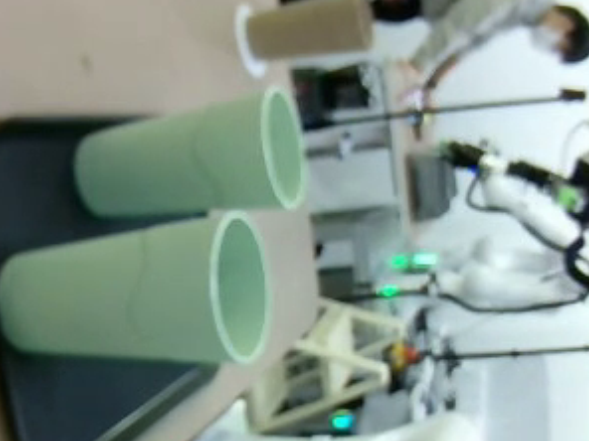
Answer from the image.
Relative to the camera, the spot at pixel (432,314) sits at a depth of 235 centimeters.
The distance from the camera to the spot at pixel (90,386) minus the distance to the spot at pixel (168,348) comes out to 12 centimeters.
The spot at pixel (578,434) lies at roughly 236 centimeters from the camera.
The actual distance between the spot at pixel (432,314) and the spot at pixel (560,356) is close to 47 centimeters.
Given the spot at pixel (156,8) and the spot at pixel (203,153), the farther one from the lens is the spot at pixel (156,8).
